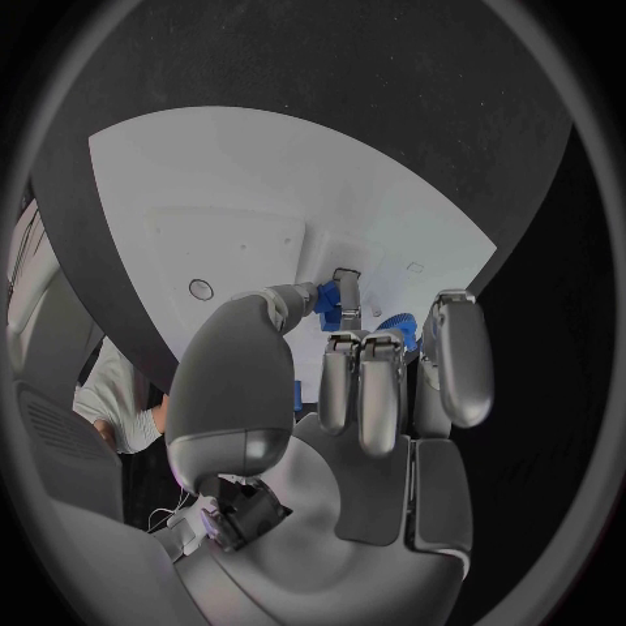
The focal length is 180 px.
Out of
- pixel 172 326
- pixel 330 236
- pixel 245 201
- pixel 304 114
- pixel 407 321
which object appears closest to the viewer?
pixel 304 114

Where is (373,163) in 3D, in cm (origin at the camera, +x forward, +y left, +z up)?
(9.4, -3.6, 7.6)

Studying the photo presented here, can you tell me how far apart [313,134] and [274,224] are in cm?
5.0

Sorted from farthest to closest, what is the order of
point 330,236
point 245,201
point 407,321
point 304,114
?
point 407,321
point 330,236
point 245,201
point 304,114

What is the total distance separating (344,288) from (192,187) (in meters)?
0.120

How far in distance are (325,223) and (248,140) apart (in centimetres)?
6.6

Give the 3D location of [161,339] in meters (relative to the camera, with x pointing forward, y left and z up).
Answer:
(0.177, 0.201, -0.028)

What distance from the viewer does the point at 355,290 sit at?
133mm

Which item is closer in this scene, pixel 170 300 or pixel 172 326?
pixel 170 300

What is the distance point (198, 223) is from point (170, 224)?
0.077ft

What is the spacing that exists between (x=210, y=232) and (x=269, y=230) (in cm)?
4.1

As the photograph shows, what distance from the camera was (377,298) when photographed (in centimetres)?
17.6

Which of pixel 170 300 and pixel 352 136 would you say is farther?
pixel 170 300

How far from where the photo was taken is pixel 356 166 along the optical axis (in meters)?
0.095

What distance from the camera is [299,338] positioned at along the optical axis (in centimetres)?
20.1

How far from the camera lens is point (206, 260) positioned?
4.46 inches

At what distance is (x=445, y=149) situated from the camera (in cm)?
8.7

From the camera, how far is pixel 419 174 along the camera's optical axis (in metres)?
0.100

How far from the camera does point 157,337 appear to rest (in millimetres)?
172

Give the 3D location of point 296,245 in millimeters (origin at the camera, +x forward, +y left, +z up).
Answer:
(118, 13, 37)

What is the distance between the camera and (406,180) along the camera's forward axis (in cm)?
10.2

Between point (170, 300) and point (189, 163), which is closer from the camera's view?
point (189, 163)

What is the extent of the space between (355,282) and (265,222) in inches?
2.96
